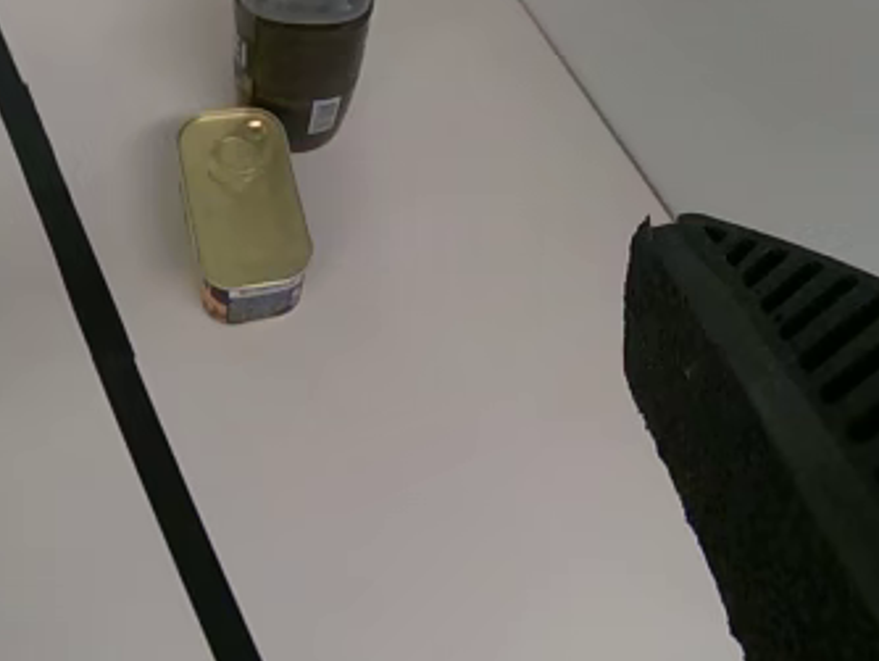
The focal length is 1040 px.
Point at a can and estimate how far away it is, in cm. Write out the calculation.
Location: (246, 214)
Opposite edges: (225, 111), (266, 318)
Size in pixels = √((266 − 225)² + (318 − 111)²) = 211 px
Real size ≈ 10.8 cm
Distance = focal length × real size ÷ size in pixels = 1040 × 10.8 ÷ 211 = 53.2 cm
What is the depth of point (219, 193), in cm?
51.2
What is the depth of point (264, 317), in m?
0.523
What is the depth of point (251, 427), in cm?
49.8
